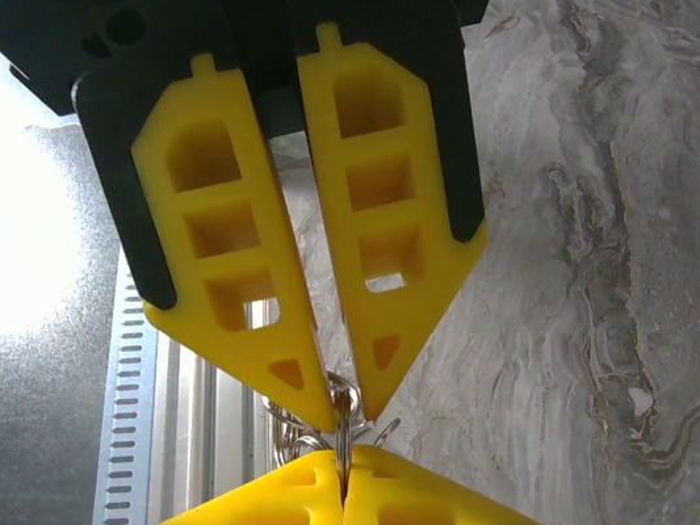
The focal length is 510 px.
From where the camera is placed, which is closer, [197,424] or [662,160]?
[197,424]

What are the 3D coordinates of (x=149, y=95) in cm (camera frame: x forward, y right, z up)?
(7.7, -3.0, 2.5)

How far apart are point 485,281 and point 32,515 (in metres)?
0.396

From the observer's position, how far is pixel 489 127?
1.679ft

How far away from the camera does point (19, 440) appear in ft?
1.251

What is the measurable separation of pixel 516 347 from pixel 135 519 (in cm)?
32.0

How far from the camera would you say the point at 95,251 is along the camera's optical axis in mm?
450

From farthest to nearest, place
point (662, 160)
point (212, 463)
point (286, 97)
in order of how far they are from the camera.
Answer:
point (662, 160) > point (212, 463) > point (286, 97)

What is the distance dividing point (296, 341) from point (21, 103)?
573mm

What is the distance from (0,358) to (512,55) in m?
0.566

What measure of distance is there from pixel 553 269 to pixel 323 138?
41.1cm

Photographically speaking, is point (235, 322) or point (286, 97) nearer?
point (235, 322)

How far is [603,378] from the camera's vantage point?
0.408 meters

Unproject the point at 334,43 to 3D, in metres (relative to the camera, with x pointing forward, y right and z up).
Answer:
(0.078, -0.002, 0.033)

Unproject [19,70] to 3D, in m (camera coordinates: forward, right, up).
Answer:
(0.094, -0.062, 0.036)

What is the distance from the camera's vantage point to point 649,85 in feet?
1.760

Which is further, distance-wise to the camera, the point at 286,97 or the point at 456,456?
the point at 456,456

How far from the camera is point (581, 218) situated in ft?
1.540

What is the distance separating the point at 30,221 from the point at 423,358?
375mm

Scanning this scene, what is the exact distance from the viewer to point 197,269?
0.080 m

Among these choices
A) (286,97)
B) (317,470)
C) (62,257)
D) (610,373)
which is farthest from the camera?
(62,257)

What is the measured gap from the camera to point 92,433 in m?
0.385

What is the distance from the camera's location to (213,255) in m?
0.087
